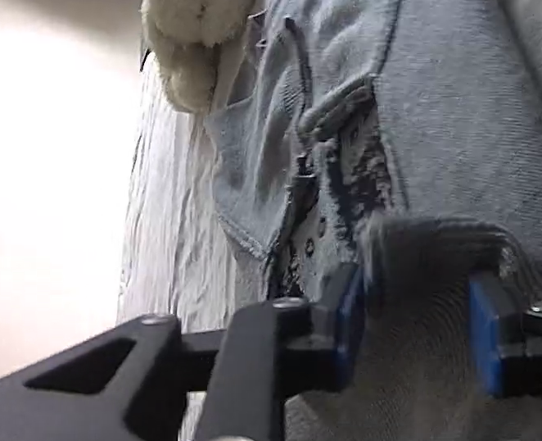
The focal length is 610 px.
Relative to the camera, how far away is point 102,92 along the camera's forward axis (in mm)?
2335

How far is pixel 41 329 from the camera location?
1889 millimetres

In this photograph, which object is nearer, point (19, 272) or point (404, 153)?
point (404, 153)

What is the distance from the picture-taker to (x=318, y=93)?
35.5 centimetres

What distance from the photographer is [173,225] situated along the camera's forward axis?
783mm

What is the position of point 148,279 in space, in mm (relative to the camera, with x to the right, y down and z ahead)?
(-205, 99, 1003)

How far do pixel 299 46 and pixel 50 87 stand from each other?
82.52 inches

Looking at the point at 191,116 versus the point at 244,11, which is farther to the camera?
the point at 191,116

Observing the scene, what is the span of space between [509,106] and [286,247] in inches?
8.61

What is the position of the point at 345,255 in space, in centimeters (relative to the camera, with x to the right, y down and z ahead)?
(3.5, 1.7, 28.8)

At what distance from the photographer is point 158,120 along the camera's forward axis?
1199 millimetres

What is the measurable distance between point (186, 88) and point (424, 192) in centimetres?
50.2

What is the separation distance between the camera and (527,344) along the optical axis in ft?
0.300

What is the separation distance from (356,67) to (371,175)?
0.191 feet

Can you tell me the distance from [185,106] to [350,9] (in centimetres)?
40.7

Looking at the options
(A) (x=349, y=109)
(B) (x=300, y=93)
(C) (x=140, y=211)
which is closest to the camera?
(A) (x=349, y=109)

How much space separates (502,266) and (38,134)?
224.3 cm

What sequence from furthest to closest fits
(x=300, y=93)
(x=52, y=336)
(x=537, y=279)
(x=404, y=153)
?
1. (x=52, y=336)
2. (x=300, y=93)
3. (x=404, y=153)
4. (x=537, y=279)

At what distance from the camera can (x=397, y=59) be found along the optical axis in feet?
0.812

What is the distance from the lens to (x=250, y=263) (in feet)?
1.338

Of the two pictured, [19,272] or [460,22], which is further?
[19,272]

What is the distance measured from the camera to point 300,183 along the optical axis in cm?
34.5

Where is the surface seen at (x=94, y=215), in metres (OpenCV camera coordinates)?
(-0.632, -0.002, 2.116)
